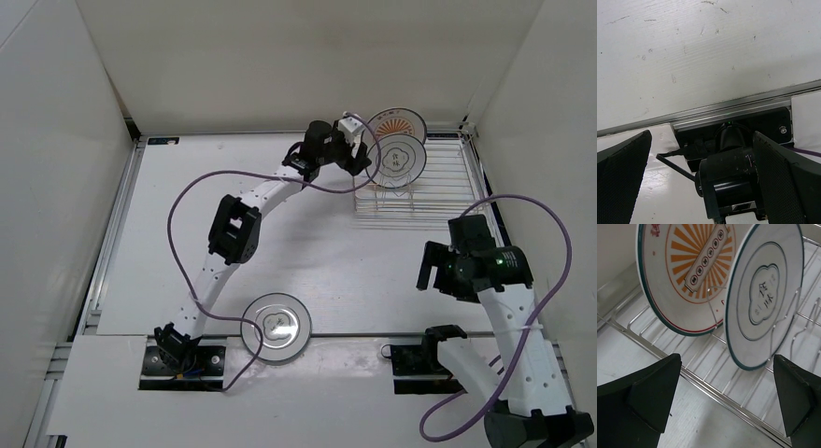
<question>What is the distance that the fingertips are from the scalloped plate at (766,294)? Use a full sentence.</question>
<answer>The distance separating the scalloped plate at (766,294) from the fingertips is 11.0 cm.</answer>
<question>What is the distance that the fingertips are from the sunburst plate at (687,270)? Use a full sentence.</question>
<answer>The distance separating the sunburst plate at (687,270) from the fingertips is 12.1 cm.</answer>
